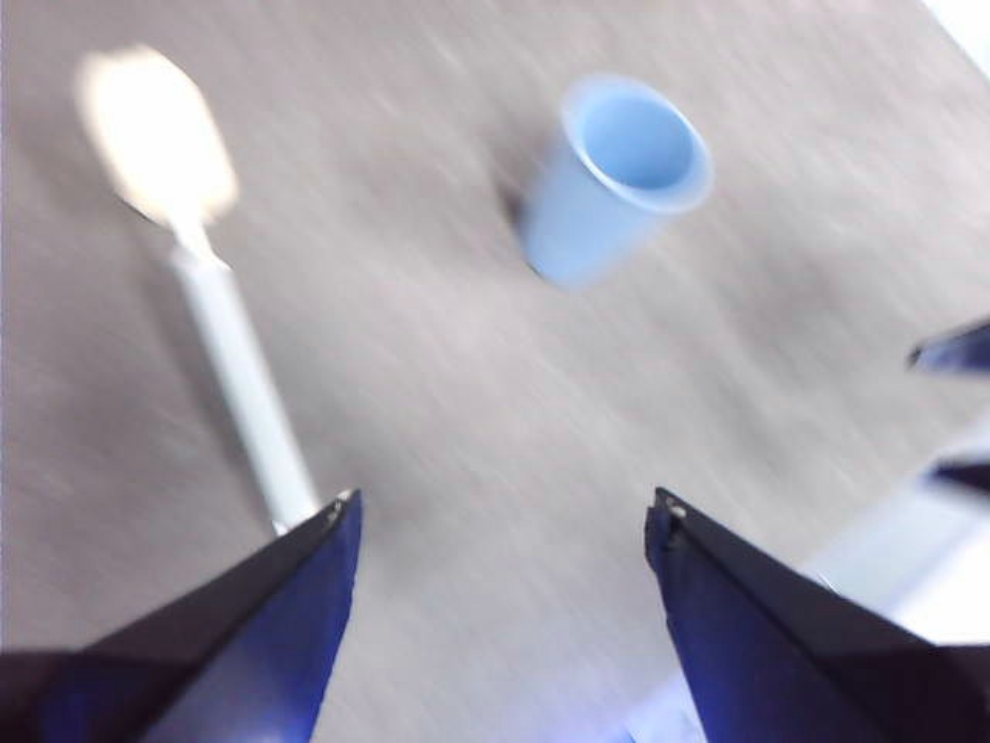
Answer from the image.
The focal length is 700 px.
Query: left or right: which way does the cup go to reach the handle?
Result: Left.
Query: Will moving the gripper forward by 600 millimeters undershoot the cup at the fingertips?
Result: No.
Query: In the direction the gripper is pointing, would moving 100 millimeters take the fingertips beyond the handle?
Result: No.
